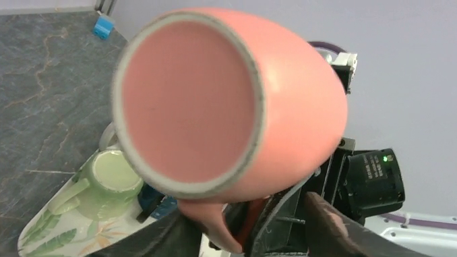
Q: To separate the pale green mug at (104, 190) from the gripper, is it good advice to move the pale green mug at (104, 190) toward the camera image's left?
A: Yes.
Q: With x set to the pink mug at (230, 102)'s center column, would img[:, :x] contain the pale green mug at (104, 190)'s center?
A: Yes.
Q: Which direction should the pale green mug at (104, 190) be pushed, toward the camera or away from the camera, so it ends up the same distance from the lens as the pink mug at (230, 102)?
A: Toward the camera.
